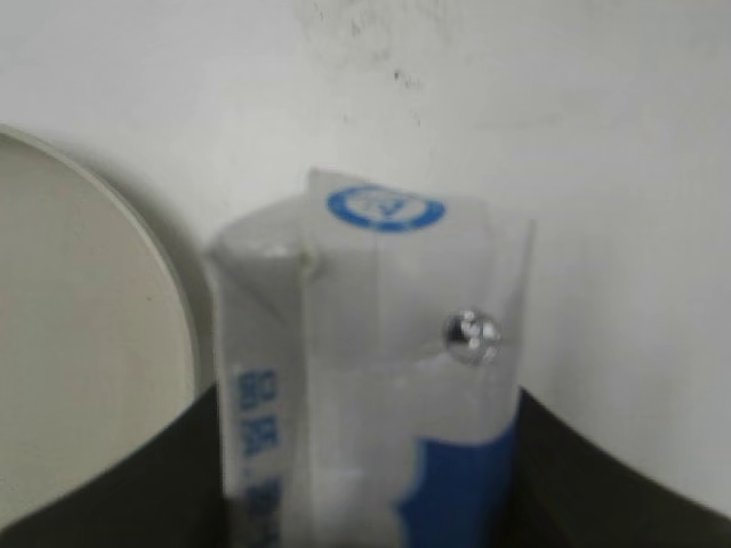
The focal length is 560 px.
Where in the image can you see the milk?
[377, 378]

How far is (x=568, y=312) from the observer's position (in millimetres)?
202

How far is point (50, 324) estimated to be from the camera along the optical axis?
0.209m

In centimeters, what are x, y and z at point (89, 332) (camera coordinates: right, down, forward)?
(-10.2, 2.9, 20.7)

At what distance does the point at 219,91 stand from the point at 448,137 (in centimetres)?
8.3

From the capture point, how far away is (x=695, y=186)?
0.195 meters

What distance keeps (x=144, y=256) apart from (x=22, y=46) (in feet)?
0.298

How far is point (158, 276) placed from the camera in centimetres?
20.2

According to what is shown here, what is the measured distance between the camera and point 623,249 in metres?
0.199

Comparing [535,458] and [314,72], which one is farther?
[314,72]

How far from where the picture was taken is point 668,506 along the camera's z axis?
0.060 meters

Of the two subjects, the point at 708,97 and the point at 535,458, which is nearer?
the point at 535,458

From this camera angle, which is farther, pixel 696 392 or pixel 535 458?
pixel 696 392

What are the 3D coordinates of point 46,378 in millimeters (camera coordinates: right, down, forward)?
(-120, 47, 210)

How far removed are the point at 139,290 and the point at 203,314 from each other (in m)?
0.024

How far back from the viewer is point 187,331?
0.202m

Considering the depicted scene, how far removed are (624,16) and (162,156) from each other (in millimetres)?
168

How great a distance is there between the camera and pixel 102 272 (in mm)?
204
